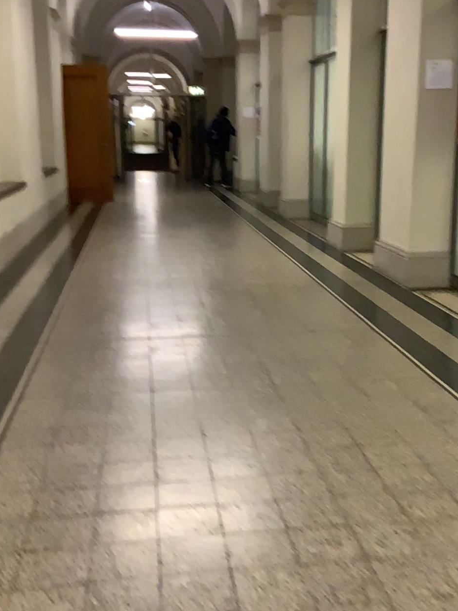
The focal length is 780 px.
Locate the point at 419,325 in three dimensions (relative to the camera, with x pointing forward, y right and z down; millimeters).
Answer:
(4865, 1202, 130)

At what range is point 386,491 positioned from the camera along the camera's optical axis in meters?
2.70

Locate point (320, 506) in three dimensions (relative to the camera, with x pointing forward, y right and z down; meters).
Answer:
(2.60, 0.31, 0.67)

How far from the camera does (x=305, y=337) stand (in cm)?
467

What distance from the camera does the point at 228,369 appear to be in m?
4.08

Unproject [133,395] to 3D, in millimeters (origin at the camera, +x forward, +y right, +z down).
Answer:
(3706, -450, 426)

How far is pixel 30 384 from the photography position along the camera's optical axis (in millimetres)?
3877

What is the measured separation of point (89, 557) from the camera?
2306mm

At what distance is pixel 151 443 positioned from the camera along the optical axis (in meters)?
3.14

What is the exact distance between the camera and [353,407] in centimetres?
353

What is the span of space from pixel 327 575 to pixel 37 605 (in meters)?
0.79

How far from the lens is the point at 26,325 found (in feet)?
16.3

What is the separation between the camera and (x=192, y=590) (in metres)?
2.14

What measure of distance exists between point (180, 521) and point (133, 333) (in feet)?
7.65
